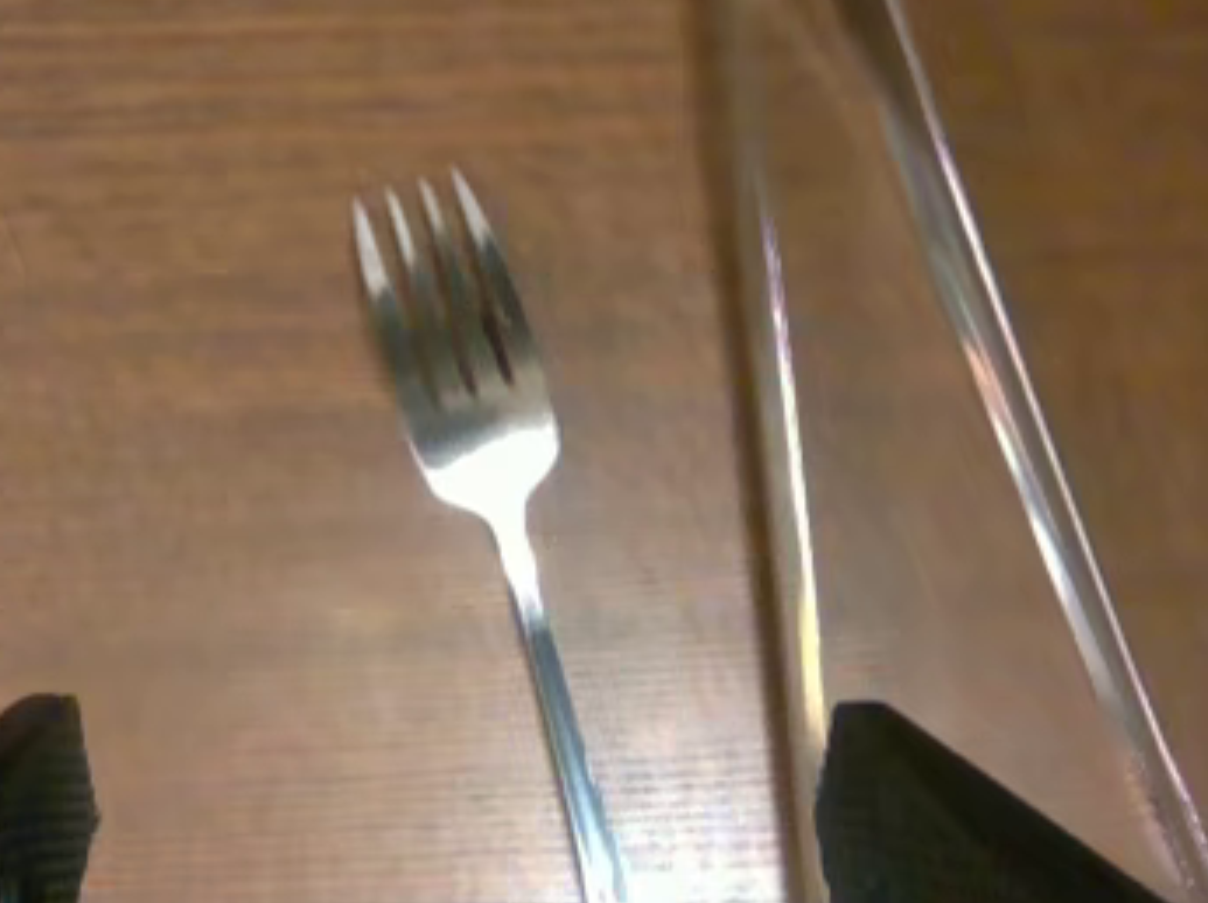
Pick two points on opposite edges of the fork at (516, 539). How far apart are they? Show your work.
True size ≈ 13.5 cm
Edges: (423, 235), (626, 897)
Size in the image = √((626 - 423)² + (897 - 235)²) = 692 px
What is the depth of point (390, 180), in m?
0.197
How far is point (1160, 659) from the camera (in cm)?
22.2
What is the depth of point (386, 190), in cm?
19.7
